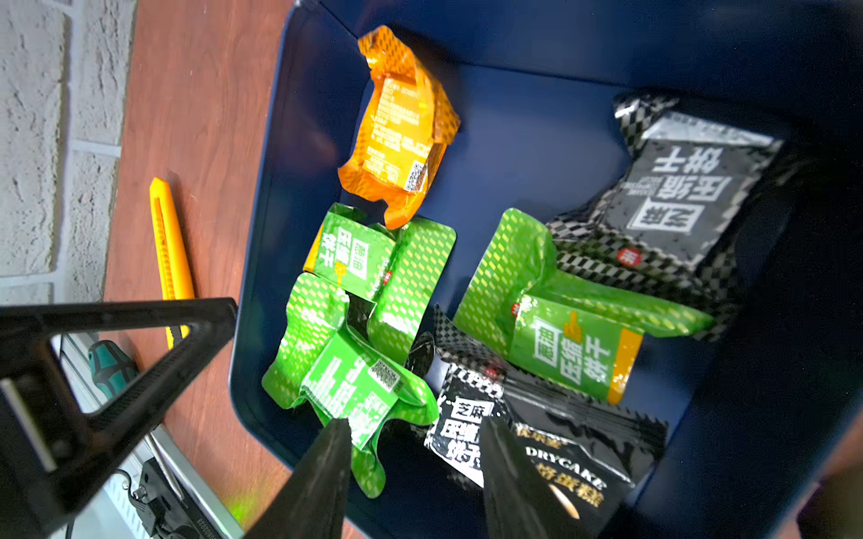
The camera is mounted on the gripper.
(1) After a quarter turn counterclockwise, is the black packet at pixel (594,446) above or below the yellow utility knife at pixel (175,276)?
Solution: Above
(2) Which way would a fan aimed from the yellow utility knife at pixel (175,276) at the green packet at pixel (567,326) push the air, left or right as seen by the camera?
Solution: Right
(3) To put the green packet at pixel (567,326) dead centre, is aiming the camera a bit more to the left the correct fix?
Solution: No
(4) Is it false that the yellow utility knife at pixel (175,276) is closer to the camera than the black packet at pixel (594,446)?
Solution: Yes
(5) Reading the image line by line, starting at the top like a page of text, which of the black packet at pixel (594,446) or the yellow utility knife at pixel (175,276) comes earlier?
Solution: The yellow utility knife
